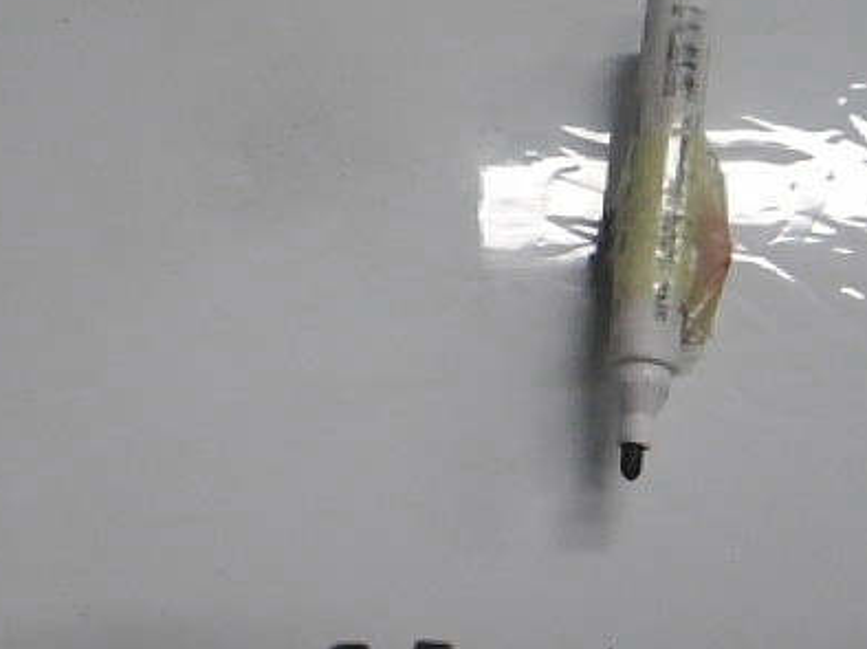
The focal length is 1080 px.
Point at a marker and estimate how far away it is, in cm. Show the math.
Location: (656, 199)
Endpoints: (614, 212), (697, 224)
Apparent span = sqrt((697 - 614)^2 + (224 - 212)^2) = 84 px
Physical span ≈ 1.9 cm
Depth = focal length * physical span / apparent span = 1080 * 1.9 / 84 = 24.4 cm
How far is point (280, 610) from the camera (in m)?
0.244
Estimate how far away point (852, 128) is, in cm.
28.0
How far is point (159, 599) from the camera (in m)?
0.245
